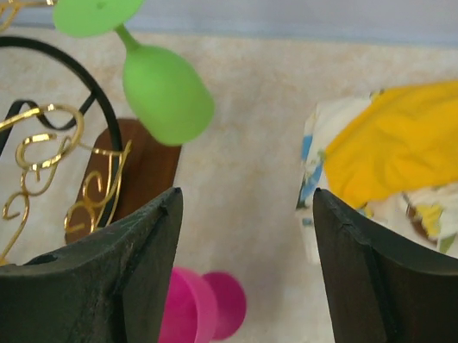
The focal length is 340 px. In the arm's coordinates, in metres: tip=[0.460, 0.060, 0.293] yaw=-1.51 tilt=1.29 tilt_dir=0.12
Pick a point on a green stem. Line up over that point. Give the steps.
Green stem: pixel (131, 44)
Spot straight below the gripper: (298, 254)
Error right in the picture ≈ -0.122 m
Error up in the picture ≈ 0.159 m
Picture right, in the arm's axes = (cos(yaw), sin(yaw)) = (cos(-1.51), sin(-1.51)) = (0.061, -0.998)
Picture up, in the arm's axes = (-sin(yaw), cos(yaw)) = (0.998, 0.061)
Move = error right * picture right + error up * picture up = -0.122 * (0.061, -0.998) + 0.159 * (0.998, 0.061) = (0.151, 0.131) m
New position = tip + move = (0.460, 0.060) + (0.151, 0.131) = (0.611, 0.191) m
Distance to move = sqrt(0.151^2 + 0.131^2) = 0.200 m
Lined up already (within 0.02 m)? 0.200 >= 0.02, so no
